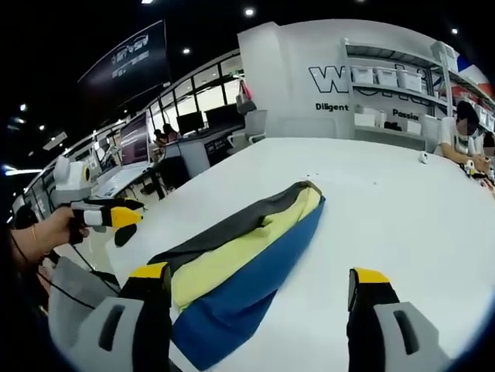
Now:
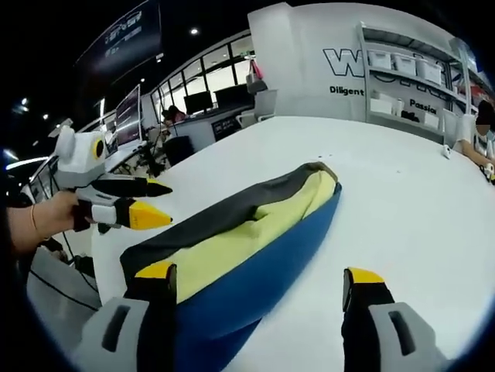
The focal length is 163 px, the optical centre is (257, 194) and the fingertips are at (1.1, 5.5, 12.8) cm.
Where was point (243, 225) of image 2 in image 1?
[254, 230]
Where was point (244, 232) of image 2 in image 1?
[256, 235]
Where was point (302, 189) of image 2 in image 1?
[296, 202]
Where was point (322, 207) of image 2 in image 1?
[310, 214]
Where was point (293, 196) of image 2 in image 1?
[289, 208]
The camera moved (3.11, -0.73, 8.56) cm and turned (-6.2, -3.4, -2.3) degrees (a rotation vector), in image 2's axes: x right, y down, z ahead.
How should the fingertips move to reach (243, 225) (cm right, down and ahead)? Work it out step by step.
Match in image 1: (254, 230)
Lens distortion: small
Without the rotation = (254, 230) rotated by (6.2, 3.4, 2.3) degrees = (263, 212)
Parallax in x = 263 - 243 = 20 px
Pixels from centre = 263 - 257 = 6 px
Depth = (focal length * move right - pixels from centre * move ahead) / parallax = (163 * 3.11 - 6 * 8.56) / 20 = (506.93 - 51.36) / 20 = 455.57 / 20 = 22.8 cm
Right of the camera = (x - centre x) * depth / focal length = (243 - 257) * 22.8 / 163 = -2.0 cm
Down from the camera = (y - centre y) * depth / focal length = (225 - 194) * 22.8 / 163 = 4.3 cm
From the fingertips = (right, down, depth) - fingertips = (-2.0, 4.3, 22.8) - (1.1, 5.5, 12.8) = (-3.1, -1.2, 10.0) cm
Would closing now pinch that exact spot? no
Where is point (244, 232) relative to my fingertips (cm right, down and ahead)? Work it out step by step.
Match in image 1: (256, 235)
Lens distortion: too large to triangulate
Depth ~ 22.2 cm
Right of the camera ~ -1.8 cm
Down from the camera ~ 5.4 cm
From the fingertips = (right, down, depth) - fingertips = (-1.8, 5.4, 22.2) - (1.1, 5.5, 12.8) = (-2.9, -0.1, 9.4) cm
Would closing now pinch that exact spot? no
